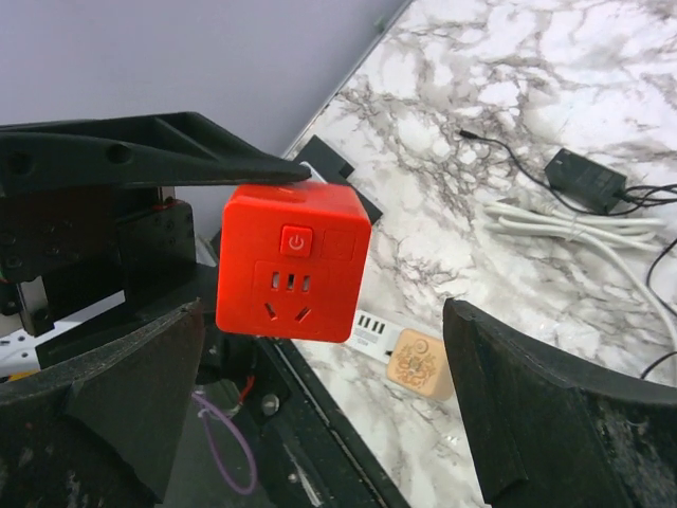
(1) How far from the tips of my gripper is the white power strip seen at (374, 336)? Answer in centimeters. Tell me briefly.
Solution: I'd put it at 37.5 cm.
(2) How far sideways must you move the gripper to be aligned with the beige cube plug? Answer in centimeters. Tell me briefly.
Solution: Roughly 8.1 cm to the right for the beige cube plug.
(3) How far does the TCP still need to travel forward to reach the level of the beige cube plug? Answer in centimeters. Tell me briefly.
Solution: Roughly 10.0 cm ahead of the tips.
